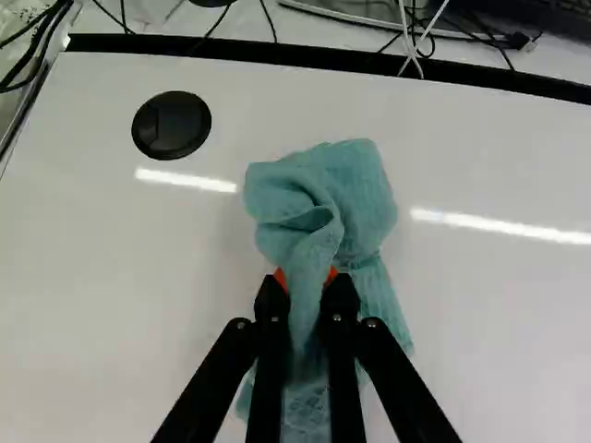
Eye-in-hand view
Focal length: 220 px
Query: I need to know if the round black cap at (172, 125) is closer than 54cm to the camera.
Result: yes
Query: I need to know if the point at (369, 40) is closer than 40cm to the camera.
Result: yes
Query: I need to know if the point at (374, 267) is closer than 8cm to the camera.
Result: no
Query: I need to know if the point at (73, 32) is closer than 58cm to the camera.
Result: yes
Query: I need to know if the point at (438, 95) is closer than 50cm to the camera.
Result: yes
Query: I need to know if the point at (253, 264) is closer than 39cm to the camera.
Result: yes
